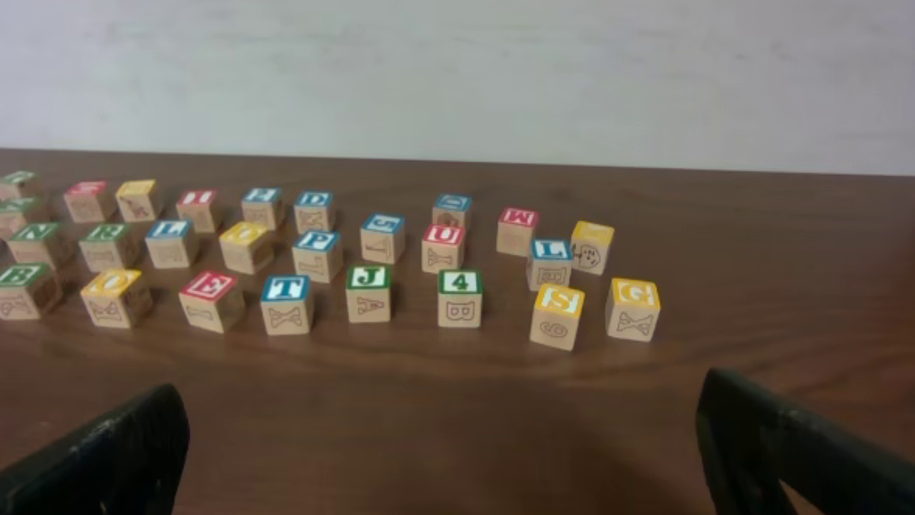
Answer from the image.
Suppose another picture is butted against this photo's right edge. Is the small wooden cube at (634, 302) nearer that shared border than the opposite edge? Format: JSON
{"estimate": "yes"}
Of the two sideways gaps around the small wooden cube at (634, 302), is the gap to the left border the smaller one? Format: JSON
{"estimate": "no"}
